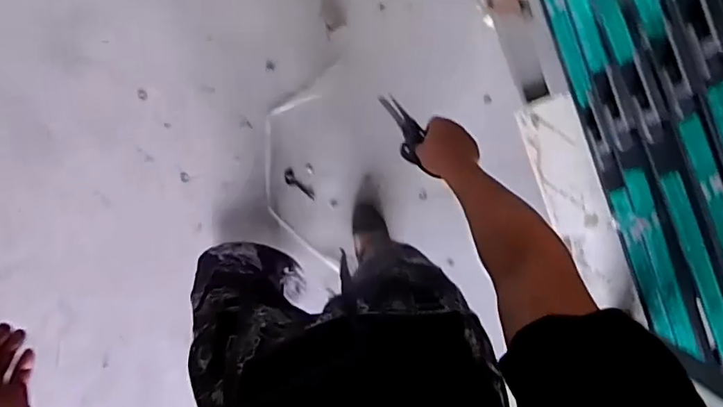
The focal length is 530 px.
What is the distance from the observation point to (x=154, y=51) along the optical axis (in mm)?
1453

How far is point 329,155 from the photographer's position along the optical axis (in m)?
1.510

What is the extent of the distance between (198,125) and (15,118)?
0.490 m

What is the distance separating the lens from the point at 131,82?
57.54 inches

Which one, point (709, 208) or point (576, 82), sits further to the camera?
point (576, 82)

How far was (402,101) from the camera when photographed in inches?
60.98

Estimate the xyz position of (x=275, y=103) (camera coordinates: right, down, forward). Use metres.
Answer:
(-0.248, -0.290, 1.535)

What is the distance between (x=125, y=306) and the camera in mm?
1513

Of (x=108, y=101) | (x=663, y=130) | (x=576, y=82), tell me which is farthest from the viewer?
(x=108, y=101)

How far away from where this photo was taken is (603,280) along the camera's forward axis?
1.289 m

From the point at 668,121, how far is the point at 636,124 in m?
0.060

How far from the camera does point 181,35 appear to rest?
4.820 feet

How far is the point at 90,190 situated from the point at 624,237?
4.576ft

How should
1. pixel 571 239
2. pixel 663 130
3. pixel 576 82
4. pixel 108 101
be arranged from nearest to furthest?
pixel 663 130 < pixel 576 82 < pixel 571 239 < pixel 108 101

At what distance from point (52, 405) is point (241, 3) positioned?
123.3cm

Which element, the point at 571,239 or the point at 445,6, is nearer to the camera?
the point at 571,239

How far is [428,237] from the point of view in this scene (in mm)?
1488

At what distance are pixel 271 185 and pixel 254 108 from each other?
248 millimetres

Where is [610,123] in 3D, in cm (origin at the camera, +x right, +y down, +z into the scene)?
(53.9, -17.2, 114.7)

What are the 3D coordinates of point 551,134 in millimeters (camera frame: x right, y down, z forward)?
(449, -163, 1258)

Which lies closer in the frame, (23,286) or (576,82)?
(576,82)

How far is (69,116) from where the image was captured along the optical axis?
146.6 cm

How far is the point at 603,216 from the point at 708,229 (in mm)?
227
